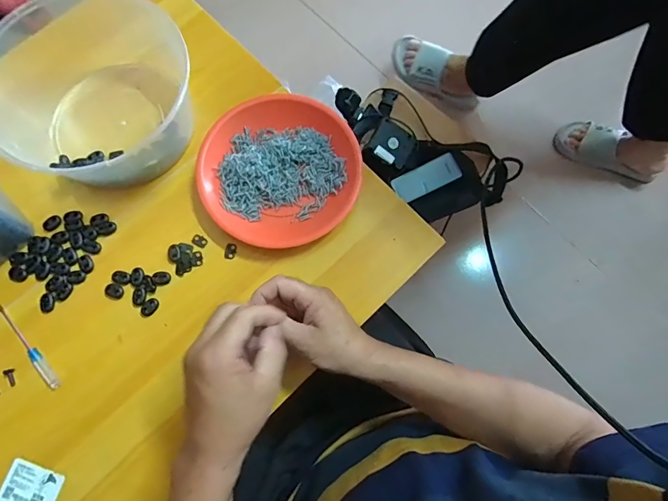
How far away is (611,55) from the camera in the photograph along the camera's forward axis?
37.56 inches

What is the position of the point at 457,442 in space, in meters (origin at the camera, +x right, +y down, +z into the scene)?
(0.121, 0.189, 0.404)

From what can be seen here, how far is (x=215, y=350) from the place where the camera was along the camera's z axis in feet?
1.034

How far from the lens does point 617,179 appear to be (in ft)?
3.668

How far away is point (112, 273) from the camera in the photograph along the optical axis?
484 mm

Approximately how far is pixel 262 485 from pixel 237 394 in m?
0.232

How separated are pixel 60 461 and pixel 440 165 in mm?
710

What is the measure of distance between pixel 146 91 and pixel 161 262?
0.244 m

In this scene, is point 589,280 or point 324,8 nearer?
point 589,280

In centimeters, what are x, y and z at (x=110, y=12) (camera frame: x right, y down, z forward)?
(-26.4, -28.2, 48.5)

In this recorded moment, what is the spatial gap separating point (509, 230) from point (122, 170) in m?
1.011

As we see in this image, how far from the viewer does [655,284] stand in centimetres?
108.1

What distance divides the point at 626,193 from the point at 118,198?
121.1cm

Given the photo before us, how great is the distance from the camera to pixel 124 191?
51.2 centimetres

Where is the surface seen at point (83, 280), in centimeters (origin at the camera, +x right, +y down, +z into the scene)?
(-29.6, 3.5, 48.5)

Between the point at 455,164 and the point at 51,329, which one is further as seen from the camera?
the point at 455,164

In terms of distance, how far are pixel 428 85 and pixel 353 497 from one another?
1.018 m

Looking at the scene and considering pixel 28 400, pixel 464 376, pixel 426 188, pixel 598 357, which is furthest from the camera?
pixel 598 357

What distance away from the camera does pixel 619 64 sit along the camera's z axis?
3.122ft

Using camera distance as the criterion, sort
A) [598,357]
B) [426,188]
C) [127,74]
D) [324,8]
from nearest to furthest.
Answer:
1. [127,74]
2. [426,188]
3. [598,357]
4. [324,8]

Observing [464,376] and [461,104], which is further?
[461,104]

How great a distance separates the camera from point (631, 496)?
24.6 centimetres

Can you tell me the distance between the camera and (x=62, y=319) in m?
0.476
